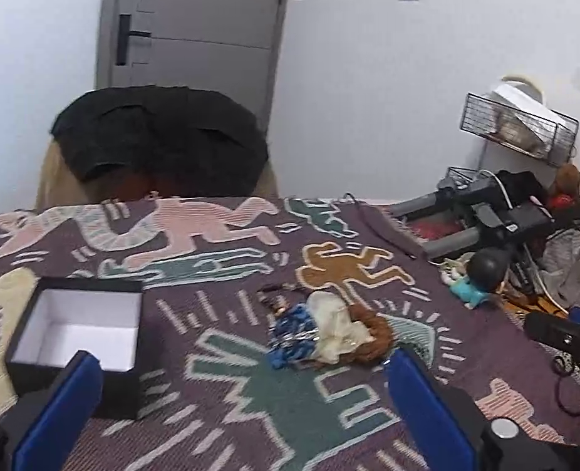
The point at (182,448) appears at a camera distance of 26cm.
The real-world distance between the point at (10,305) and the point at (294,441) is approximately 33cm.
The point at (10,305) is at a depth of 34cm.
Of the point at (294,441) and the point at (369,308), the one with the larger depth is the point at (369,308).
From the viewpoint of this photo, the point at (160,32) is 152cm away.
